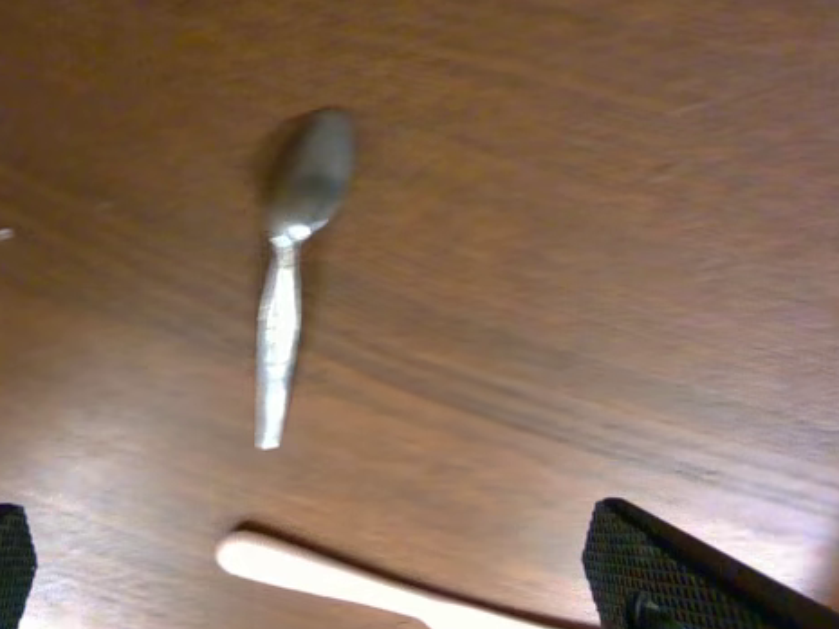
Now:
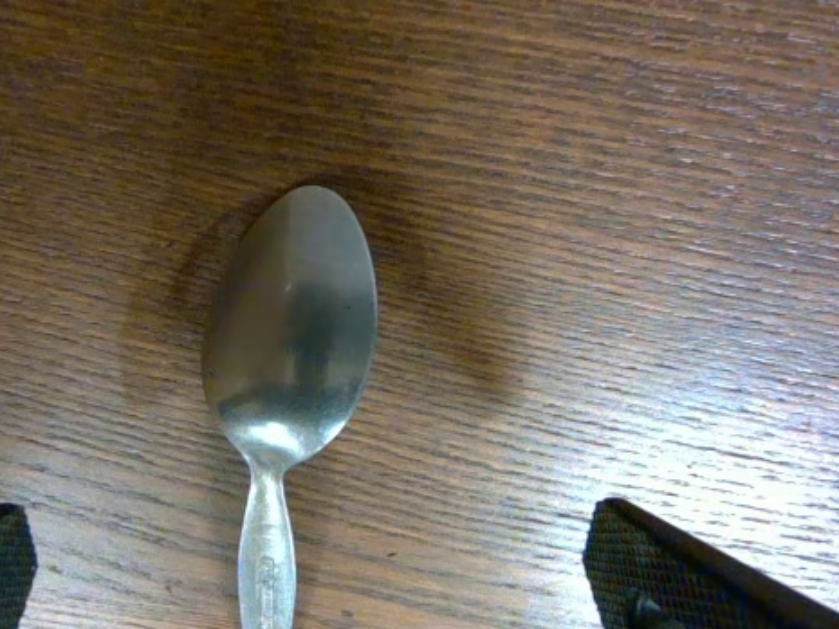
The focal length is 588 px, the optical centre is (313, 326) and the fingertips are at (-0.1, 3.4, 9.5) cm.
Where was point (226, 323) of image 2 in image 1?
[278, 178]
